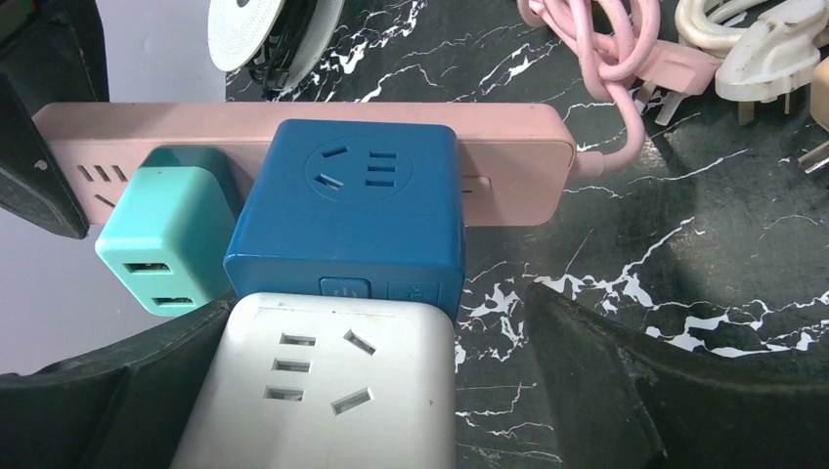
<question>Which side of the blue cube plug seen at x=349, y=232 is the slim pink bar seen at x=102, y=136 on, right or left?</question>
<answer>left</answer>
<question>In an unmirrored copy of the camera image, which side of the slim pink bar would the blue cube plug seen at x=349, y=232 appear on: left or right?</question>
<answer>right</answer>
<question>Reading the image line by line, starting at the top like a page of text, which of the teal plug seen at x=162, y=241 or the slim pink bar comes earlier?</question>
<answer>the slim pink bar</answer>
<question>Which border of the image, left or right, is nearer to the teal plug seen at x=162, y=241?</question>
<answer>left</answer>
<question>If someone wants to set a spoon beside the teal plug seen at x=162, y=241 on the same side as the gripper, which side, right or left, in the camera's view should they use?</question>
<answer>right</answer>
